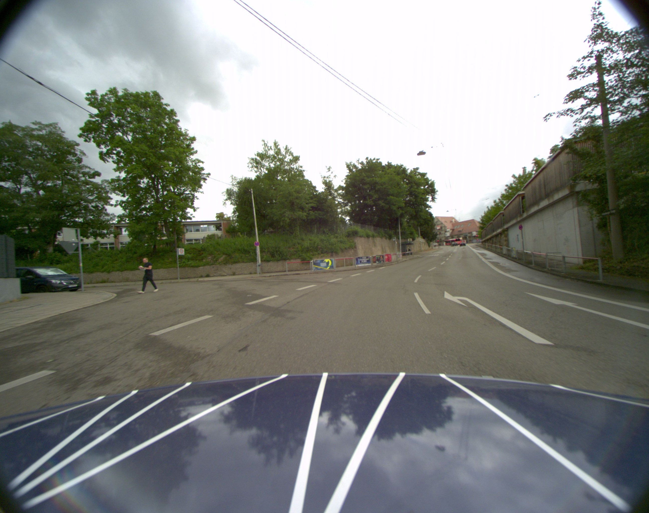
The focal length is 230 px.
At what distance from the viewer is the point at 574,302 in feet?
24.1

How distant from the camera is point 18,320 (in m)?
7.37

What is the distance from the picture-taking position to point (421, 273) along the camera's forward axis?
57.6ft

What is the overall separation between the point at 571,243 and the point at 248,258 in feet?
82.5

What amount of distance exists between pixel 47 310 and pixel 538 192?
98.7 feet

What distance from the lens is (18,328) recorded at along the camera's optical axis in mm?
6296

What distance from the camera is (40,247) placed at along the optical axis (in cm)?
2389

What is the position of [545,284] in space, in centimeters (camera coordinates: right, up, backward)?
(1041, -118, -1078)

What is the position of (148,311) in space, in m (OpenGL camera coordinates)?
(-5.90, -1.76, -7.61)

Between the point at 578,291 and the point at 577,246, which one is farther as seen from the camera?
the point at 577,246

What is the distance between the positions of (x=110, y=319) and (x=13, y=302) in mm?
7716

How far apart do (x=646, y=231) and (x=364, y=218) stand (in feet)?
97.9

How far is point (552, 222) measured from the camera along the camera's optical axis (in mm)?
16492

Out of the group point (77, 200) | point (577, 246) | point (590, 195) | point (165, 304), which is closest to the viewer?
point (165, 304)

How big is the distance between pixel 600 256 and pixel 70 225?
47256mm

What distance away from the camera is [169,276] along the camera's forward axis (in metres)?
23.5

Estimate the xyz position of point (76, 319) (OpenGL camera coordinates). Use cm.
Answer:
(-768, -188, -704)

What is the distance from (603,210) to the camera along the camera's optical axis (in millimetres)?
11277

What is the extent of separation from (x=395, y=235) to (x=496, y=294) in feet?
127

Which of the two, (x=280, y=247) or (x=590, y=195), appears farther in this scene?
(x=280, y=247)

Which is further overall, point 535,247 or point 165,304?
point 535,247

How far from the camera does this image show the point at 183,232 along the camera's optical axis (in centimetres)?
2909

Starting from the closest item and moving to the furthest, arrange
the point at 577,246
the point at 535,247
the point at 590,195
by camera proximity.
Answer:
the point at 590,195, the point at 577,246, the point at 535,247
